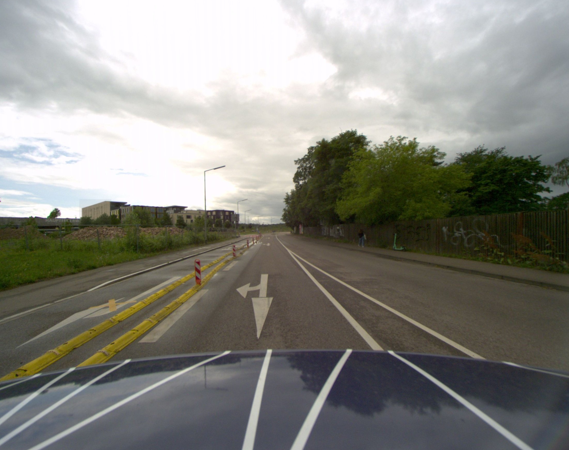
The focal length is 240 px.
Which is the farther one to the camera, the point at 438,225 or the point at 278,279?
the point at 438,225

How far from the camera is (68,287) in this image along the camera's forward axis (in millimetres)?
6798

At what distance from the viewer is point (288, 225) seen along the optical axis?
2810 inches

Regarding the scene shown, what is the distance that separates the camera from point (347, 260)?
1308 centimetres

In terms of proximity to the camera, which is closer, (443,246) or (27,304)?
(27,304)

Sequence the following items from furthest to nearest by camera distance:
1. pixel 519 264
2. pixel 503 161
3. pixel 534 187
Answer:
pixel 503 161
pixel 534 187
pixel 519 264

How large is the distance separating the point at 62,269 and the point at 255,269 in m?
7.42

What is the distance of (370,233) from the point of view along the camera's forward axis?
69.3 ft

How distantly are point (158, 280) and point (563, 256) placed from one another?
45.3ft

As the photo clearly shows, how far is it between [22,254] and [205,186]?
15754mm

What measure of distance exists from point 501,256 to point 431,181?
22.9 feet

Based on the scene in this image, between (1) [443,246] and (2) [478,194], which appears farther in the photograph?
(2) [478,194]

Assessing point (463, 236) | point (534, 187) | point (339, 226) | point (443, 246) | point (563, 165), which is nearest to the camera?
point (463, 236)

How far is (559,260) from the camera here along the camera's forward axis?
28.1 feet

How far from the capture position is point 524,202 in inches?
1898

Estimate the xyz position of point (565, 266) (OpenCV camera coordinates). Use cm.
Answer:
(880, 133, 799)

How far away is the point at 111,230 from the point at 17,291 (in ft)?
99.0

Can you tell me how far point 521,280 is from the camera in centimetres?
780

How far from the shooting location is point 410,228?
16114 millimetres

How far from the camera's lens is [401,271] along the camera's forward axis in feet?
32.3

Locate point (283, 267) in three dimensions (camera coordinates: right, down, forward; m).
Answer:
(-0.07, 1.87, 10.44)

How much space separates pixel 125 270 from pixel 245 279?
18.4 ft

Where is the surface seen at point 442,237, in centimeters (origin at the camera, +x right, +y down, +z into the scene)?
(858, 70, 1349)
